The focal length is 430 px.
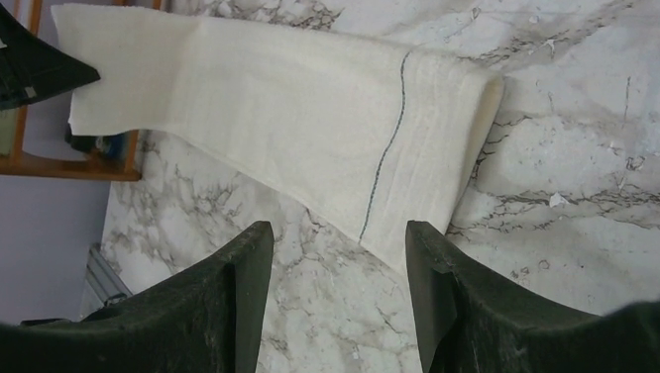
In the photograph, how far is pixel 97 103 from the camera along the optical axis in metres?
0.488

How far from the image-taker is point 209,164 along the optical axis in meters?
0.522

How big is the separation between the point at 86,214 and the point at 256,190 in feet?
1.687

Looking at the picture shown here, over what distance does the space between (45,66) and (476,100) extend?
405 millimetres

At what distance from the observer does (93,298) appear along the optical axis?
0.805 m

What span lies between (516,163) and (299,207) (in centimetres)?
20.5

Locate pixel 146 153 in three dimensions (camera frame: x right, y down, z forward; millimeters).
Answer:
(-277, -50, 667)

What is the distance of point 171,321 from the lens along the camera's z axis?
71 mm

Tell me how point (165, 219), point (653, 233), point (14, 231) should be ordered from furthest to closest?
point (14, 231) → point (165, 219) → point (653, 233)

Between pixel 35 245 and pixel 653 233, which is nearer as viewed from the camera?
pixel 653 233

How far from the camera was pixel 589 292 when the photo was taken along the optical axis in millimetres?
217

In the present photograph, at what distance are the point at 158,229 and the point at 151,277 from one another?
2.80 inches

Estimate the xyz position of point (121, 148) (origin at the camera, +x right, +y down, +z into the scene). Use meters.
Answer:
(-0.336, -0.061, 0.714)

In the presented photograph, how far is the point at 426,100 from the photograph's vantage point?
0.297 meters

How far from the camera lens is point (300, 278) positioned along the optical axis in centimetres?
38.9

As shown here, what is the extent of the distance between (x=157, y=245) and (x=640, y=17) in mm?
600

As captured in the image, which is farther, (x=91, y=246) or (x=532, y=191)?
(x=91, y=246)

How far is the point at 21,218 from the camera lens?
2.443ft

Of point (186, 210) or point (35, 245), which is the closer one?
point (186, 210)

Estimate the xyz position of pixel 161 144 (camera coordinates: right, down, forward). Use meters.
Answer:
(-0.240, -0.060, 0.628)

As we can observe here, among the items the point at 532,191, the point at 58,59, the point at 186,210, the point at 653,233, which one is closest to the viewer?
the point at 653,233

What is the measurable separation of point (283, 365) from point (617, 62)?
354mm

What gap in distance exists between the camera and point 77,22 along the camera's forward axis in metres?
0.452
